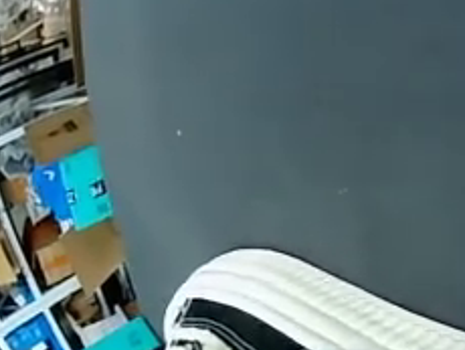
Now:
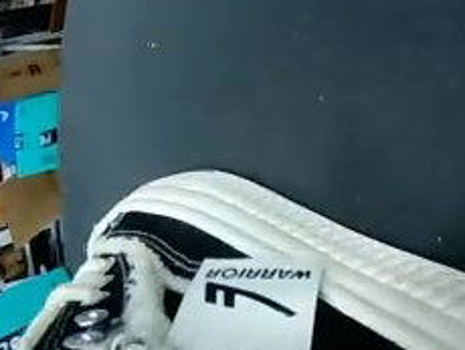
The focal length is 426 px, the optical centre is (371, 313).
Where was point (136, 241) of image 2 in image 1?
[207, 332]
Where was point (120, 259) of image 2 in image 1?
[196, 348]
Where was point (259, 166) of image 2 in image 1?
[301, 243]
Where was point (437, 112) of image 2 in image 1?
[445, 197]
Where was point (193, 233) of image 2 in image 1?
[254, 322]
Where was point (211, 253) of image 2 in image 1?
[273, 346]
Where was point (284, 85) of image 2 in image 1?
[306, 172]
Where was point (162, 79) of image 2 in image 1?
[195, 160]
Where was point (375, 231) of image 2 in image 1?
[411, 304]
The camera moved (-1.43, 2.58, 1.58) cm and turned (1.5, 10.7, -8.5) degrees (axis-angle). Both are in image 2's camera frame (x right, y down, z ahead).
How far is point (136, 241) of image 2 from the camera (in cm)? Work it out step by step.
Same point in image 1: (207, 332)
Lens distortion: too large to triangulate
Estimated depth ≈ 14.5 cm
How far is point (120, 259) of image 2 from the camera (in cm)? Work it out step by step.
Same point in image 1: (196, 348)
Lens distortion: too large to triangulate
Estimated depth ≈ 14.1 cm
